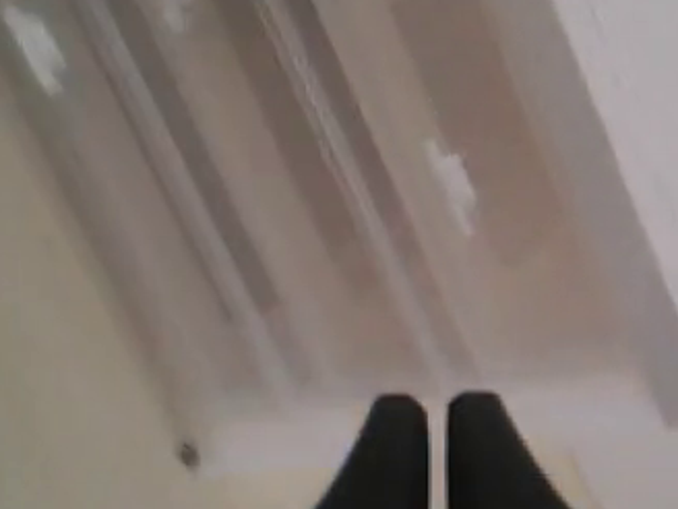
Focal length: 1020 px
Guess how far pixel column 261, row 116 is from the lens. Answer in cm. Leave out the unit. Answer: 35.0
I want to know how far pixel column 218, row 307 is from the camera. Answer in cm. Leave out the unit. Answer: 40.8
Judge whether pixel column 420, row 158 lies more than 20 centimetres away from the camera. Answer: yes
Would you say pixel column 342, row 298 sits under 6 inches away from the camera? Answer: no
